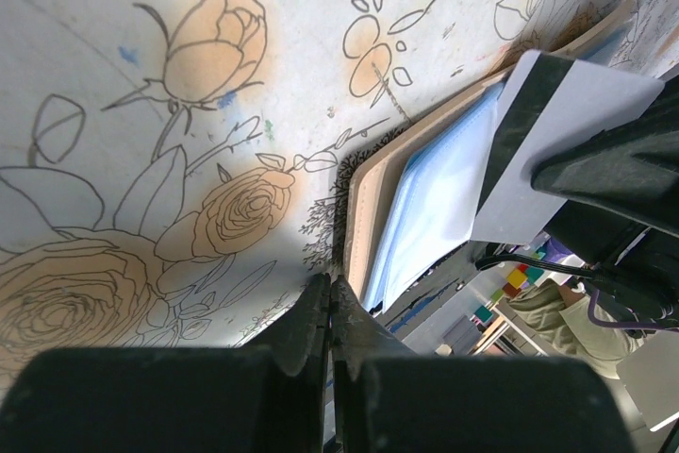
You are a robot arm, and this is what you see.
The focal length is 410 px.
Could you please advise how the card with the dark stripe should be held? Gently, by its edges
Relative to the gripper, how far over to the left or right is the credit card at (x=583, y=133) in mm? Right: 97 mm.
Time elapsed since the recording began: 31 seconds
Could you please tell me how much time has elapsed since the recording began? 31 seconds have elapsed.
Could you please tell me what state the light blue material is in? It appears to be folded.
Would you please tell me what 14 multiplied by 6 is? 14 multiplied by 6 is 84.
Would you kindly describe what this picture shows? A dark gripper is over a surface with a floral line pattern, beside a tan item with light blue folded material and a grey card with a dark stripe, with a cluttered room in the background.
What's the forward offset of the credit card at (x=583, y=133) from the fingertips along the tool axis in mm? Around 44 mm.
